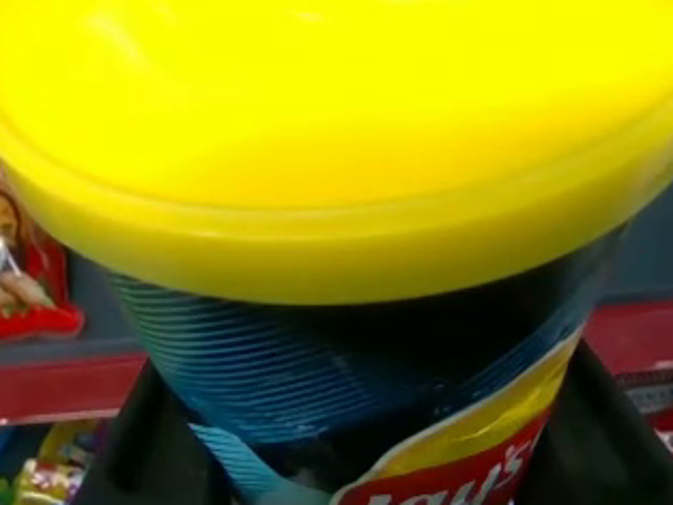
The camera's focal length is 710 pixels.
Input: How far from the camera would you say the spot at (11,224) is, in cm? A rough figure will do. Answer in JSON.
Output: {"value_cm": 42}
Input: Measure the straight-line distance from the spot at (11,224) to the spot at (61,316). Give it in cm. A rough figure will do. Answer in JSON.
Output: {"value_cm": 7}
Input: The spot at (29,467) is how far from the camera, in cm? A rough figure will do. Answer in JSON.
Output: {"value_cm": 79}
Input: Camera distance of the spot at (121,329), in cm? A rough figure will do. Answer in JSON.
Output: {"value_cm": 42}
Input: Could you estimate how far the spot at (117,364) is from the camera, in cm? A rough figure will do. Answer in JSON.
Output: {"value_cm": 40}
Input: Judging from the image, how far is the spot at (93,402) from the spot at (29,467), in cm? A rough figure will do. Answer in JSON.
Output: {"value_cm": 48}
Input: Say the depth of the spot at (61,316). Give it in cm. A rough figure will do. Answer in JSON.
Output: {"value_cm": 41}
